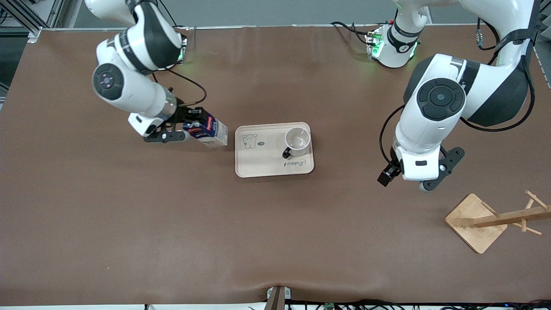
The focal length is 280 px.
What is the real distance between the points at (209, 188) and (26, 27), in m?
1.200
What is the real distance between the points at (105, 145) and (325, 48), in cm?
104.1
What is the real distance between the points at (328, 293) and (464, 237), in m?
0.522
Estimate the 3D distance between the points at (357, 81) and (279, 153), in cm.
48.5
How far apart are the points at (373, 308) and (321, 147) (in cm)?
59.2
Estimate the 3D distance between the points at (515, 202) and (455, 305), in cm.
44.5
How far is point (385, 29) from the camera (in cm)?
121.9
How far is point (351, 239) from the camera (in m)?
1.009
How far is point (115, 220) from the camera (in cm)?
104.9
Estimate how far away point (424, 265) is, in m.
0.978
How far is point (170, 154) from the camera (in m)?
1.145
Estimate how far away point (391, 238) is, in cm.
101.0
